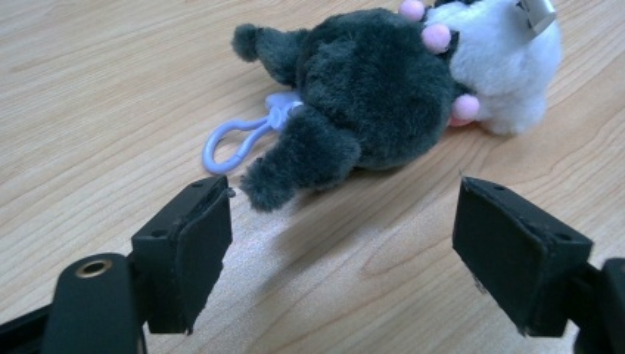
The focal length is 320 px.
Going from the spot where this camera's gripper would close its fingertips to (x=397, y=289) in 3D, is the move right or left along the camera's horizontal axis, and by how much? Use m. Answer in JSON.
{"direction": "right", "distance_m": 0.020}

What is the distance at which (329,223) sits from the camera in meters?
0.13

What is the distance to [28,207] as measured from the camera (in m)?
0.14

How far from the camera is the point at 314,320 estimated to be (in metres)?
0.11

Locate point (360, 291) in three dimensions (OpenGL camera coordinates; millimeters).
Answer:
(17, -41, -114)

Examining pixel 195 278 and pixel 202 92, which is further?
pixel 202 92

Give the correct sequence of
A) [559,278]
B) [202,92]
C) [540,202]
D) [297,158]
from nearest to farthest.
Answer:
1. [559,278]
2. [297,158]
3. [540,202]
4. [202,92]

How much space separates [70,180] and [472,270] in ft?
0.56

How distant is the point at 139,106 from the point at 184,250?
0.13 m

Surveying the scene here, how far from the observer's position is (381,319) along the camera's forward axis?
4.28 inches

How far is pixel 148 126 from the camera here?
165 mm

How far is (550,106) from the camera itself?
15.3cm

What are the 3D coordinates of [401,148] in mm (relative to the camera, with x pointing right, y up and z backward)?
(31, 10, -113)

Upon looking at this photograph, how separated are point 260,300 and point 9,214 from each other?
12.3cm

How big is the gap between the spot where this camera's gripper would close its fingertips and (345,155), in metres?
0.02

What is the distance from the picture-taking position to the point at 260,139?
0.15 metres

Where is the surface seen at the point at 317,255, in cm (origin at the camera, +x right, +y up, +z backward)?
(0.2, -3.0, -12.2)

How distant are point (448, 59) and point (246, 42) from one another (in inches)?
3.43

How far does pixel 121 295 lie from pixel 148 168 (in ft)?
0.35

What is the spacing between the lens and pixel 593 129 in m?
0.14

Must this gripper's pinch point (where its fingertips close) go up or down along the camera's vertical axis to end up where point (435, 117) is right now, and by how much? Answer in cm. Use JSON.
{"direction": "up", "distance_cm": 2.9}

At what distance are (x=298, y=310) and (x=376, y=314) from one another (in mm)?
27

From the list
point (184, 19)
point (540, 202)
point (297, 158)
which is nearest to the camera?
point (297, 158)

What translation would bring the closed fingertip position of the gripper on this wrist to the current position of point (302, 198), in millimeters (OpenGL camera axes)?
(-14, -1, -22)

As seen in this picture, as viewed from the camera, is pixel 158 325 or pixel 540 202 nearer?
pixel 158 325

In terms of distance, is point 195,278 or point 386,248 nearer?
point 195,278

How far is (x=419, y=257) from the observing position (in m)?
0.12
